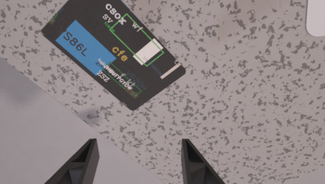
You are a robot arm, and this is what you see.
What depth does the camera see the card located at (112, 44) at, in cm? 16.2 cm
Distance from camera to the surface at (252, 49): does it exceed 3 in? Yep
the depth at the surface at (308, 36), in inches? 6.3 in
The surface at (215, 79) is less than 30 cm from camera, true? Yep
